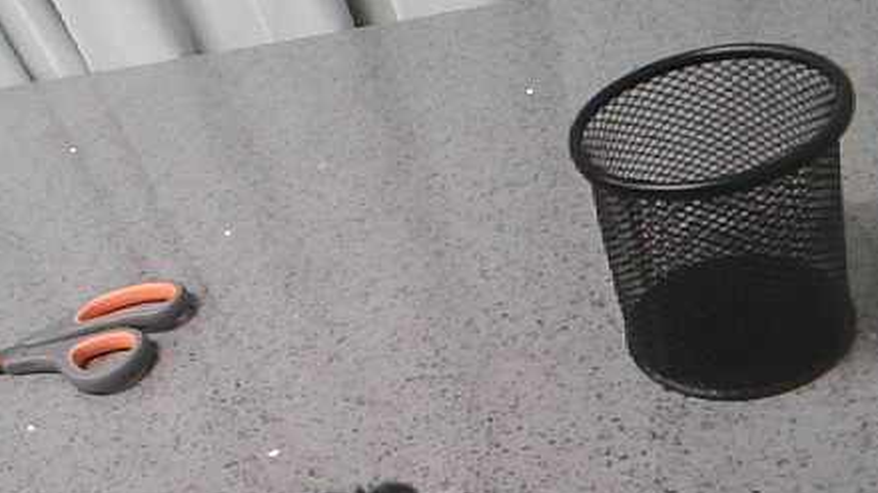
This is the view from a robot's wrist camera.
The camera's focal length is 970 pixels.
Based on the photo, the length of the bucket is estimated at 5.0 inches.
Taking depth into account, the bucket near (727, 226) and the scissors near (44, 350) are 14.4 inches apart.
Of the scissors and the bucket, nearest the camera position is the bucket.
